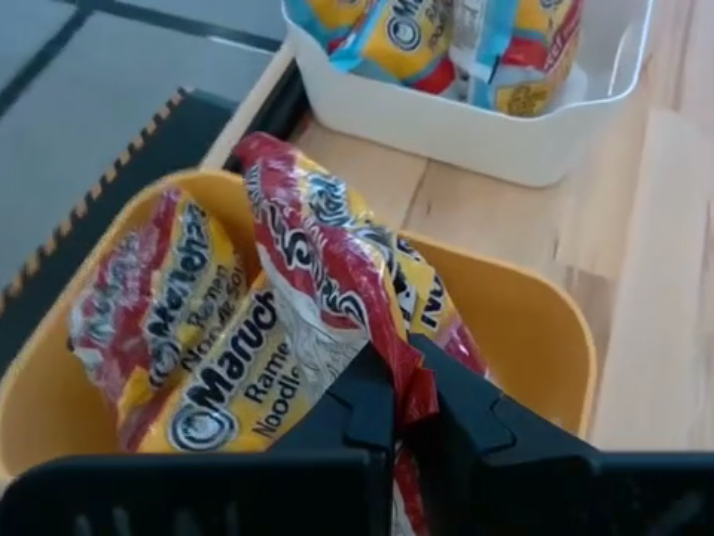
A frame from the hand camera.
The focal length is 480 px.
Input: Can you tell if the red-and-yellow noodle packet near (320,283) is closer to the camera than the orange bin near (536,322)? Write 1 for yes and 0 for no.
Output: 1
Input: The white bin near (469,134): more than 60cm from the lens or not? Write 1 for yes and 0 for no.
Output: 0
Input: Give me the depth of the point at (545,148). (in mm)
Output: 278
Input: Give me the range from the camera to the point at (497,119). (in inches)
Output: 11
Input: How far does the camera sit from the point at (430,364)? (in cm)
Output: 9
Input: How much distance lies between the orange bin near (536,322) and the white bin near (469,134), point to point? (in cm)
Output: 13
